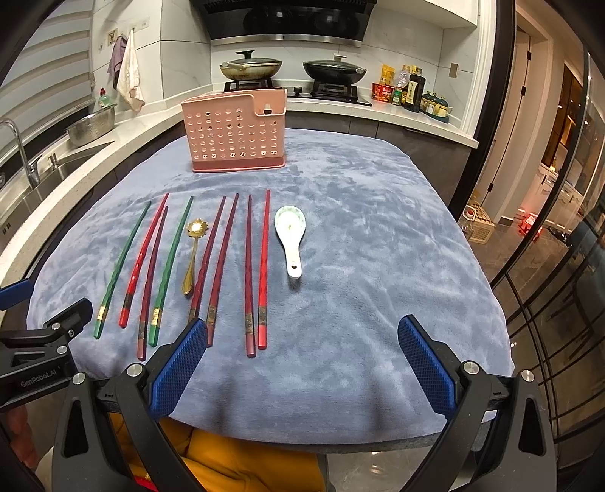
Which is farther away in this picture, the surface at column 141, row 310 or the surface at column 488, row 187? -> surface at column 488, row 187
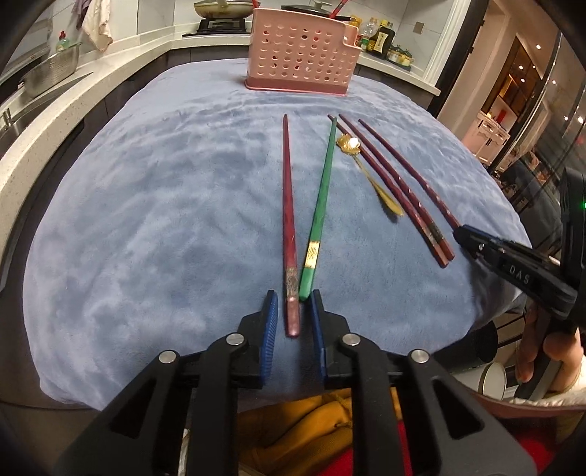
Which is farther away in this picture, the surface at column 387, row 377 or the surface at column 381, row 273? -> surface at column 381, row 273
